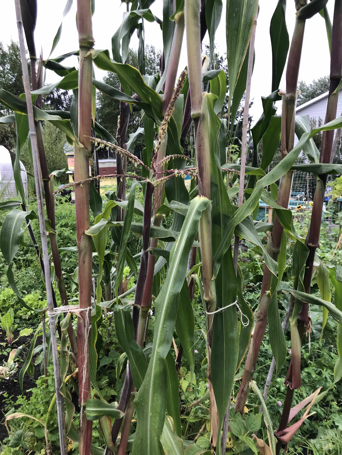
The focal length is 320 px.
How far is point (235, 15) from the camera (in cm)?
54.9
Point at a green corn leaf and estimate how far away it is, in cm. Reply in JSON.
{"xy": [224, 276], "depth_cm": 66.8}
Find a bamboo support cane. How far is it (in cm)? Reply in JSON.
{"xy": [241, 185], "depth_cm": 68.7}
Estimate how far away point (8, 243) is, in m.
0.868
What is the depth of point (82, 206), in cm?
69.1
